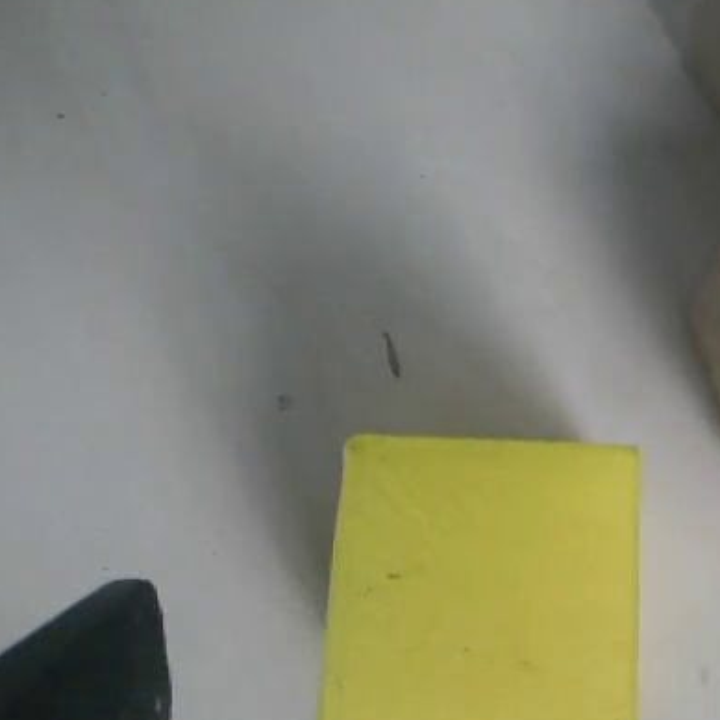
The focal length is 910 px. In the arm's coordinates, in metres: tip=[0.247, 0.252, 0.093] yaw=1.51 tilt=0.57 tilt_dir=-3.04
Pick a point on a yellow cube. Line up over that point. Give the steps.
Yellow cube: pixel (484, 633)
Where the gripper would land: (522, 620)
Gap right in the image: about -0.008 m
Gap up in the image: about -0.003 m
Image right, in the arm's axes = (cos(yaw), sin(yaw)) = (cos(1.51), sin(1.51)) = (0.061, 0.998)
Image up, in the arm's axes = (-sin(yaw), cos(yaw)) = (-0.998, 0.061)
Move = gap right * image right + gap up * image up = -0.008 * (0.061, 0.998) + (-0.003) * (-0.998, 0.061) = (0.003, -0.008) m
Target = tip + move = (0.247, 0.252) + (0.003, -0.008) = (0.250, 0.244) m
Distance to move = sqrt(0.003^2 + (-0.008)^2) = 0.009 m
Lined up already (within 0.02 m)? 0.009 < 0.02, so yes
